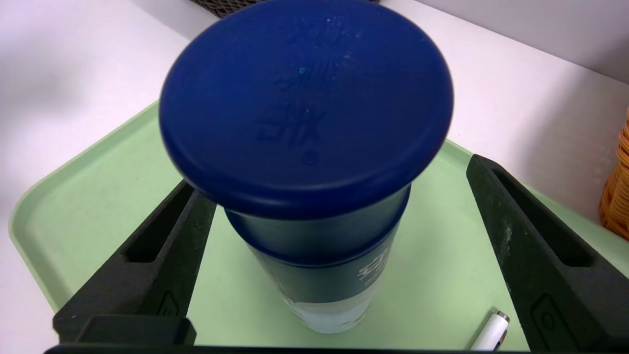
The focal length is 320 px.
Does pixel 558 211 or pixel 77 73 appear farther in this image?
pixel 77 73

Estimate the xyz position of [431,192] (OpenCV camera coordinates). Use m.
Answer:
(0.085, 0.010, 0.238)

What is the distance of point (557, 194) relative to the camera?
234 millimetres

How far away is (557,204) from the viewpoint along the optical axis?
221 mm

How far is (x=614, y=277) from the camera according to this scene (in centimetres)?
6.8

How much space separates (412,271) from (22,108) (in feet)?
1.310

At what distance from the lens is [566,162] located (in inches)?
9.80

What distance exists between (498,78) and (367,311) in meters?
0.250

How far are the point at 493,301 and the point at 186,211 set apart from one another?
194mm

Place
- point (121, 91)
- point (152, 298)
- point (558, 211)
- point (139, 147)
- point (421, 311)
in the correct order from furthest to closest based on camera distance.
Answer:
point (121, 91) → point (139, 147) → point (558, 211) → point (421, 311) → point (152, 298)

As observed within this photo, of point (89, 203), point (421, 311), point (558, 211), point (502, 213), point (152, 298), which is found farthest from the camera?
point (89, 203)

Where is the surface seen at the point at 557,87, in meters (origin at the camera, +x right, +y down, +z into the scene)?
(0.222, -0.085, 0.291)

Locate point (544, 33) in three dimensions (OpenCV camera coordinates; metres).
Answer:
(0.219, -0.141, 0.305)

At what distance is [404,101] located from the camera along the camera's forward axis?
0.063 m

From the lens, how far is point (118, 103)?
1.032ft

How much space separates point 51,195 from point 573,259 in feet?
1.106

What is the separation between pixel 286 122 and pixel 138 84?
13.04 inches

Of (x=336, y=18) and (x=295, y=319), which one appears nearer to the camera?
(x=336, y=18)

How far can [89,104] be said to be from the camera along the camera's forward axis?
317mm

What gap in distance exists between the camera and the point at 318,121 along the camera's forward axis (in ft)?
0.204

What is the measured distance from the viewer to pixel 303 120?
2.47 inches

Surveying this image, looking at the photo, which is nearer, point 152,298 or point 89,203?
point 152,298

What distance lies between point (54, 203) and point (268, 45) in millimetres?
278
